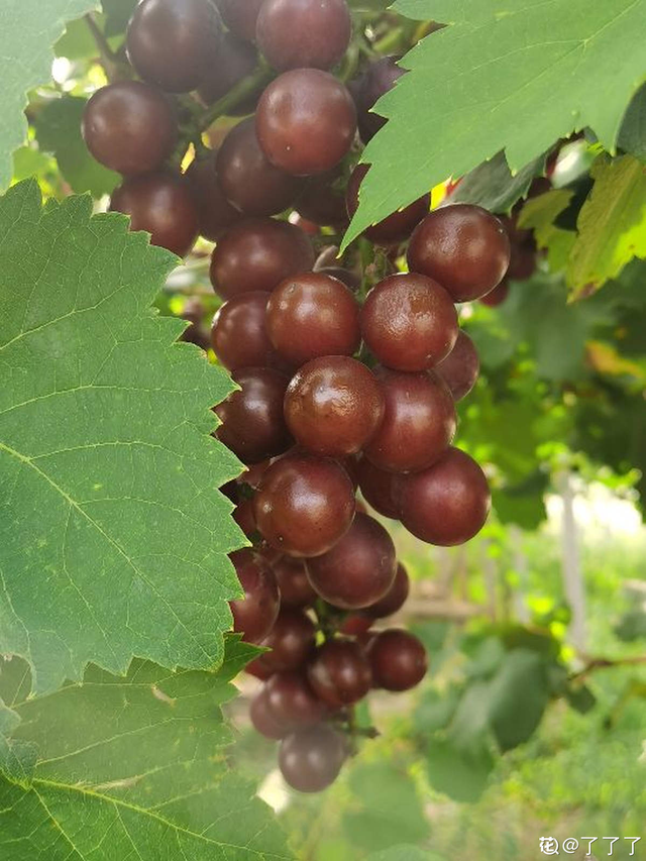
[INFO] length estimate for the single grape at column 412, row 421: 0.8 inches
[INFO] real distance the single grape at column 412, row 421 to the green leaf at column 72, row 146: 6.0 inches
